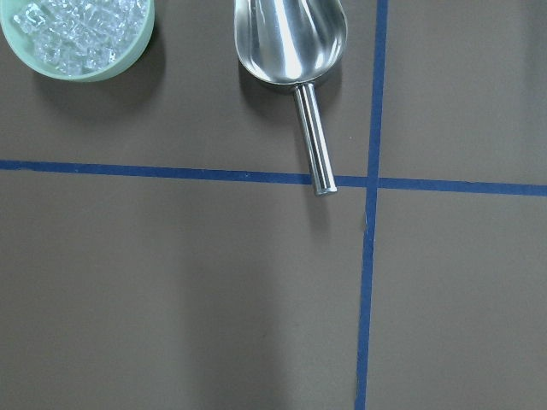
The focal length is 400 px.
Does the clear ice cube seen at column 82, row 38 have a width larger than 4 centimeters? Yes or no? no
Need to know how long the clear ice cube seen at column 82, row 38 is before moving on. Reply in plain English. 3.1 centimeters end to end.
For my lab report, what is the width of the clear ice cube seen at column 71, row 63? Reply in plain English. 2.1 centimeters, roughly.
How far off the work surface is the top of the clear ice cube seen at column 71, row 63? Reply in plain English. Its top is 3.9 centimeters up.
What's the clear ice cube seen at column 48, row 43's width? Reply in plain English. It measures about 2.3 centimeters.
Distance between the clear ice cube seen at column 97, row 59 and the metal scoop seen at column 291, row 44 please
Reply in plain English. Somewhere around 17.3 centimeters.
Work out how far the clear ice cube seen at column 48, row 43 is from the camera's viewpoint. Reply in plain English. The depth is 35.5 centimeters.
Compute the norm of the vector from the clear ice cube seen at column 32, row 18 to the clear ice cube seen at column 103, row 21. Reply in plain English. They're about 6.5 centimeters apart.
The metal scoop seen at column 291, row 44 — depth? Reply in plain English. The depth is 35.0 centimeters.
